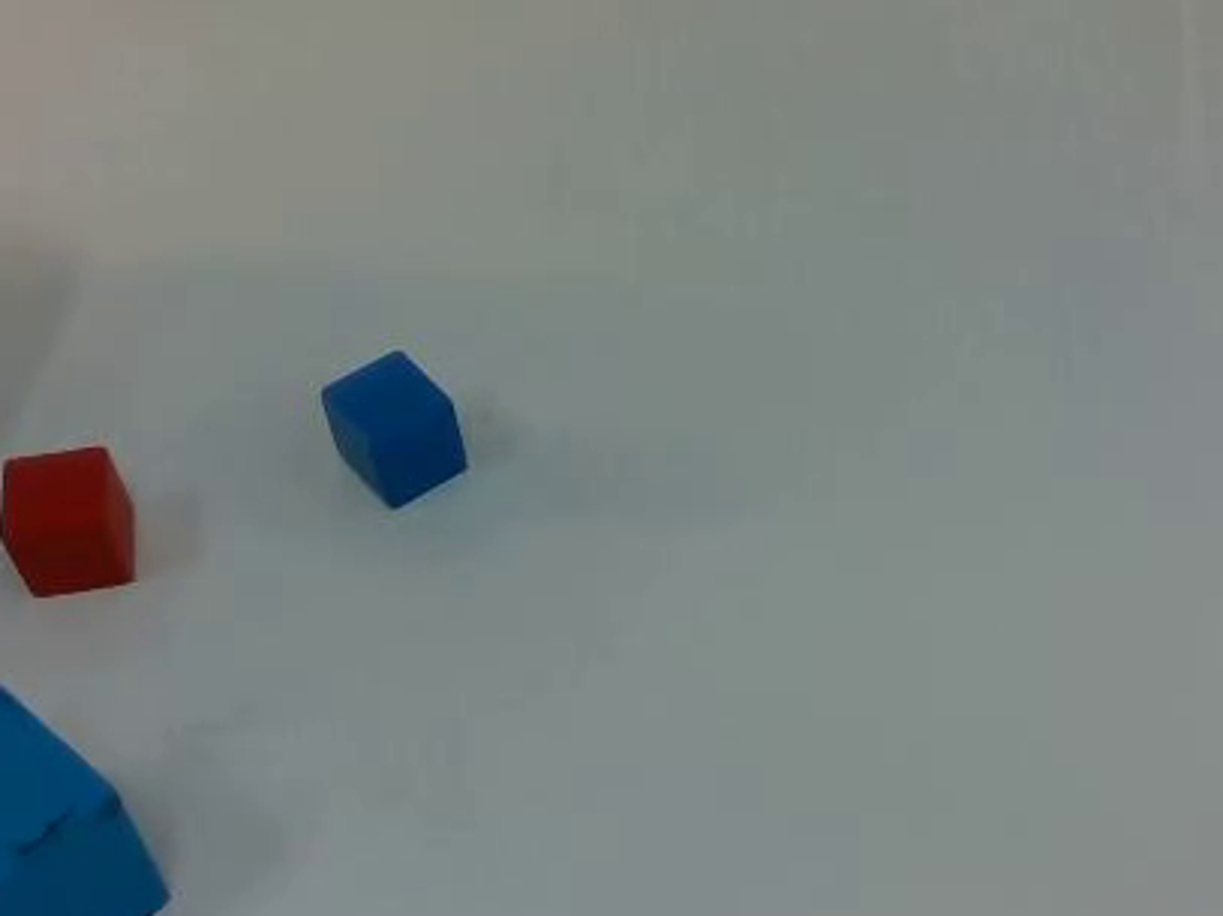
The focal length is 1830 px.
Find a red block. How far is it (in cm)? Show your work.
Position in the image: (61, 500)
Endpoints: (57, 454), (77, 591)
Apparent span = √((77 − 57)² + (591 − 454)²) = 138 px
Physical span ≈ 3.9 cm
Distance from the camera = focal length × physical span ÷ apparent span = 1830 × 3.9 ÷ 138 = 51.7 cm
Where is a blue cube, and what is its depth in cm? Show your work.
Position in the image: (398, 430)
Endpoints: (361, 367), (429, 487)
Apparent span = √((429 − 361)² + (487 − 367)²) = 138 px
Physical span ≈ 4.0 cm
Distance from the camera = focal length × physical span ÷ apparent span = 1830 × 4.0 ÷ 138 = 53.0 cm
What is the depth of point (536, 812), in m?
0.467
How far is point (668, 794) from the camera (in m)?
0.469
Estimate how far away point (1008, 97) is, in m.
0.658
